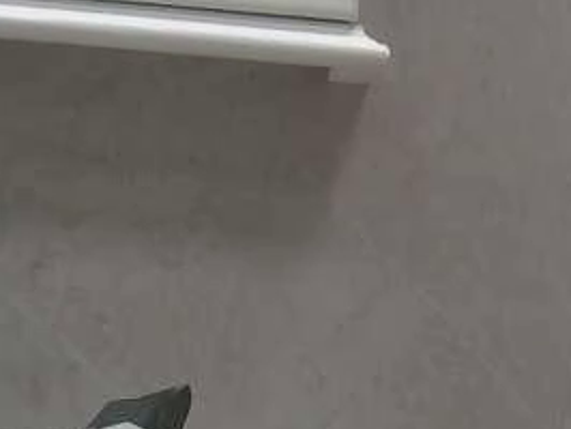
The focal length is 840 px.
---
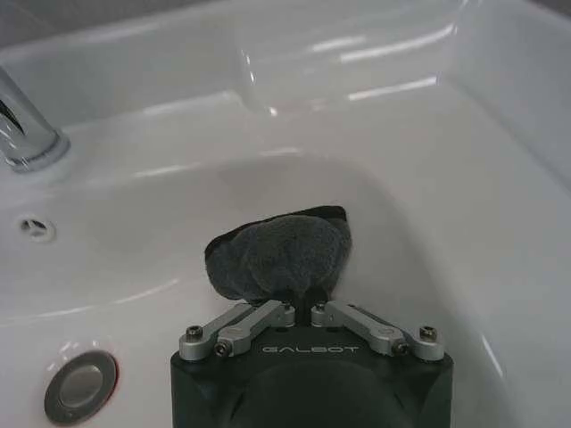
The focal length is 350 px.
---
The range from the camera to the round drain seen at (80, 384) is thirty centimetres.
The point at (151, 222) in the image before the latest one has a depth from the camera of fifty-six centimetres.
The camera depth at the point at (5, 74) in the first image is fifty-six centimetres.
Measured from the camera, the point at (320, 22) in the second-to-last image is forty-five centimetres away.
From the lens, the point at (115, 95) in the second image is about thirty centimetres away.
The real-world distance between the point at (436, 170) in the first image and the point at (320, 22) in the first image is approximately fifteen centimetres.
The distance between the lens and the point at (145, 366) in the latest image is thirty centimetres.
